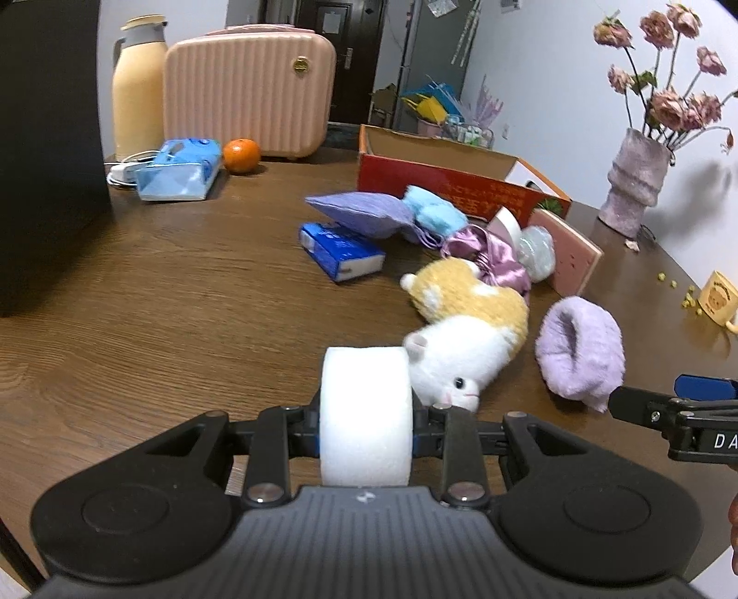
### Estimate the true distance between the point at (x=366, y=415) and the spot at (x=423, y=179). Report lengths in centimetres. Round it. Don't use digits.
Forty centimetres

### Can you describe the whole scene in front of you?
I'm looking across a brown wooden table with soft toys, cloths, a blue box and a red open box on it. A pink case and a yellow jug stand towards the far end, and a vase of dried-looking flowers is on the right. My black gripper is in the foreground, with a white object at its centre.

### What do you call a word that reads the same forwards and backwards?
A word that reads the same in both directions is called a palindrome.

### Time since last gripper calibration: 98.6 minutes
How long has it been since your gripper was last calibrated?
It has been 98.6 minutes since my gripper was last calibrated.

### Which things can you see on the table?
I can see a pink case, a yellow jug, a blue packet, an orange fruit, a blue and white box, a red open box, plush toys, some cloths, a vase of flowers and a yellow mug.

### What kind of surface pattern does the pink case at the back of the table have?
Vertical ribs

